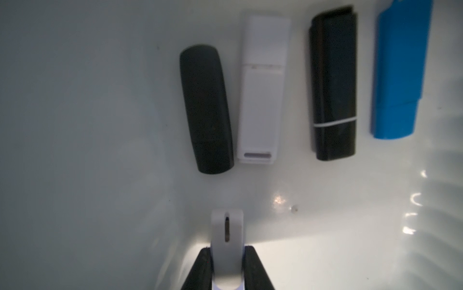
Query: From this photo, how wide is the white drive at 260,90 (millimeters)? Leave out the unit.
Result: 19
Query: How wide is the matte black drive at 206,110, so I know how far to open the claw (millimeters)? Leave out the unit.
Result: 19
Query: Can you measure the matte black drive at 206,110 to the blue drive at 398,69 (millimeters)? Leave out the unit.
Result: 86
Query: Quick one: depth of the matte black drive at 206,110 (millimeters)? Leave out the unit.
Result: 72
